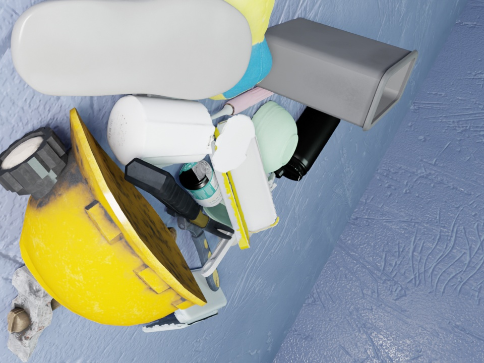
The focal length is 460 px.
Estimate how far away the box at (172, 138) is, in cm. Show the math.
Opposite edges: (107, 127), (253, 138)
Actual size ≈ 16.9 cm
Size in the image = √((253 − 107)² + (138 − 127)²) = 146 px
Distance = focal length × actual size ÷ size in the image = 460 × 16.9 ÷ 146 = 53.2 cm
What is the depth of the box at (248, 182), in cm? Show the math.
Opposite edges: (218, 125), (249, 245)
Actual size ≈ 20.9 cm
Size in the image = √((249 − 218)² + (245 − 125)²) = 124 px
Distance = focal length × actual size ÷ size in the image = 460 × 20.9 ÷ 124 = 77.5 cm
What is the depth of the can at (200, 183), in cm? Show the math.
Opposite edges: (192, 162), (207, 207)
Actual size ≈ 7.8 cm
Size in the image = √((207 − 192)² + (207 − 162)²) = 47 px
Distance = focal length × actual size ÷ size in the image = 460 × 7.8 ÷ 47 = 76.3 cm
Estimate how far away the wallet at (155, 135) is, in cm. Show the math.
Opposite edges: (110, 130), (200, 130)
Actual size ≈ 11.8 cm
Size in the image = 200 − 110 = 90 px
Distance = focal length × actual size ÷ size in the image = 460 × 11.8 ÷ 90 = 60.3 cm
